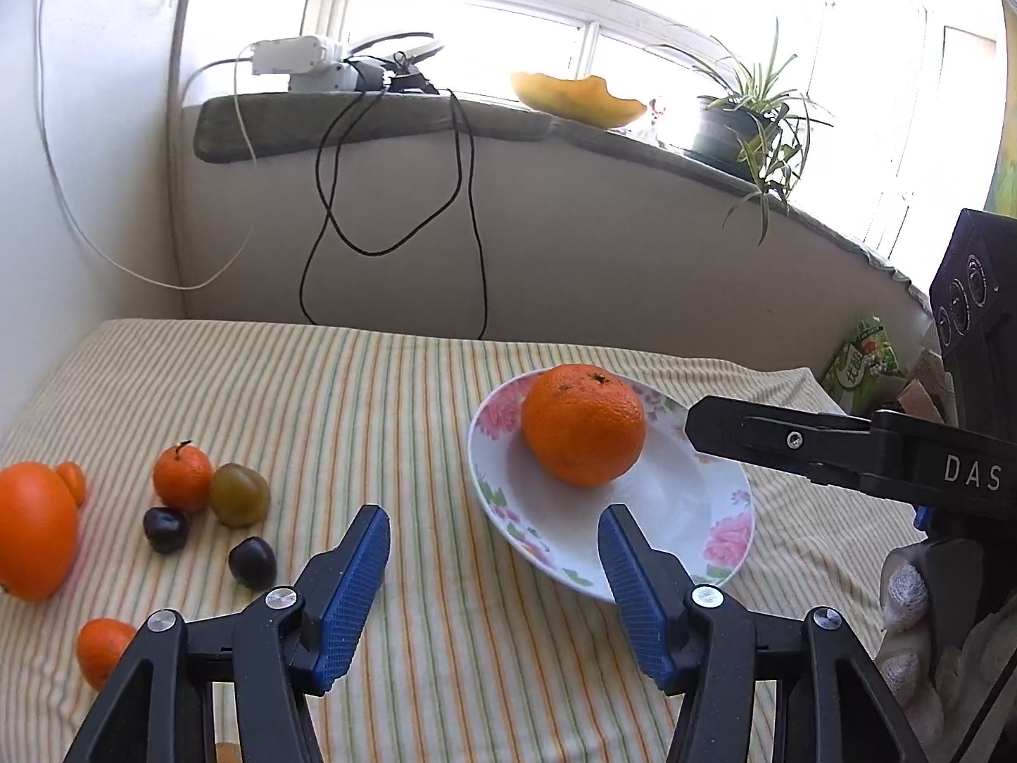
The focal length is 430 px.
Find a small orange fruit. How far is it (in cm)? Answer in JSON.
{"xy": [582, 420], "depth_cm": 22.0}
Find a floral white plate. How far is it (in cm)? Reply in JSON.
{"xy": [692, 503], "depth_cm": 24.5}
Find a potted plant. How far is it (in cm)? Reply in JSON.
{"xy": [754, 128], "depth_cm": 39.6}
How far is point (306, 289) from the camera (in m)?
0.497
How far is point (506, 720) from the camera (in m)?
0.145
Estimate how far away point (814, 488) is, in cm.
29.5
